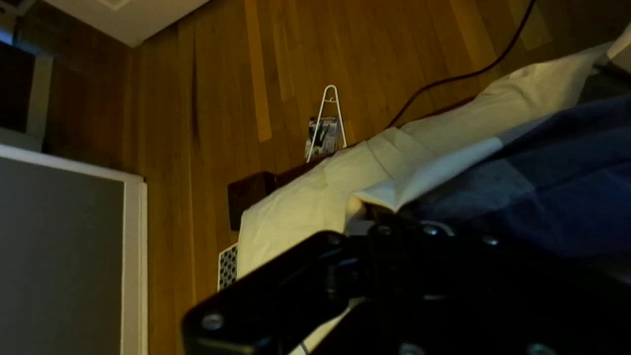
- the surface at (x=279, y=114) camera distance (m): 1.4
- the surface at (x=70, y=108) distance from lens (m): 2.6
- camera proximity the surface at (x=153, y=148) vs the surface at (x=200, y=217): surface at (x=200, y=217)
- distant one of the surface at (x=30, y=235), the surface at (x=578, y=74): surface at (x=30, y=235)
- estimated depth of the surface at (x=53, y=135) (m): 2.7
- the surface at (x=200, y=217) distance from the surface at (x=30, y=235) (m): 0.6
